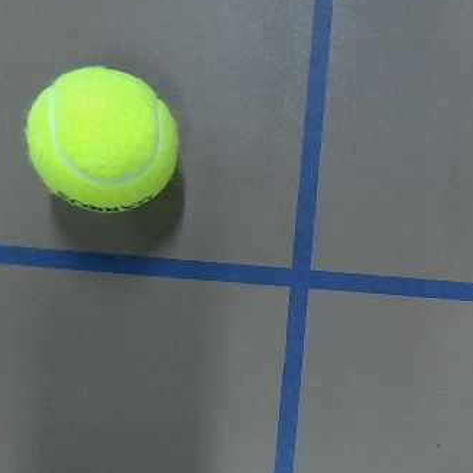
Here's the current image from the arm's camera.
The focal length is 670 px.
Q: What's the distance to the ball at (103, 135) from the camera position?
A: about 0.295 m
Q: Looking at the picture, what's the actual width of the ball at (103, 135)?
A: about 0.064 m
